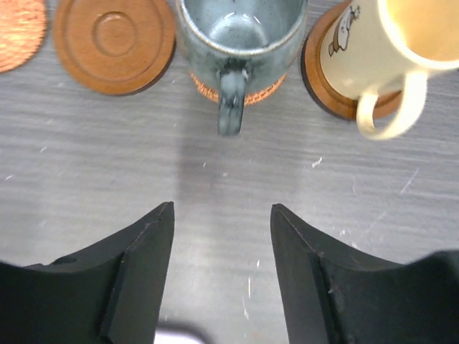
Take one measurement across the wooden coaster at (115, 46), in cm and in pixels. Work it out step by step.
Actual size ≈ 10.7 cm
Opposite edges: (55, 47), (173, 47)
Apparent size = 173 − 55 = 118 px
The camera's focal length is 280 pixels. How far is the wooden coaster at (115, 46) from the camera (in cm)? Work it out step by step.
Depth = focal length × actual size ÷ apparent size = 280 × 10.7 ÷ 118 = 25.4 cm
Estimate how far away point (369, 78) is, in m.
0.207
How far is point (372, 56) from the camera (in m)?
0.186
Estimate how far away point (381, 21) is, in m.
0.163
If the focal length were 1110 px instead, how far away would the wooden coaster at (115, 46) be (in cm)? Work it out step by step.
Depth = focal length × actual size ÷ apparent size = 1110 × 10.7 ÷ 118 = 100.7 cm
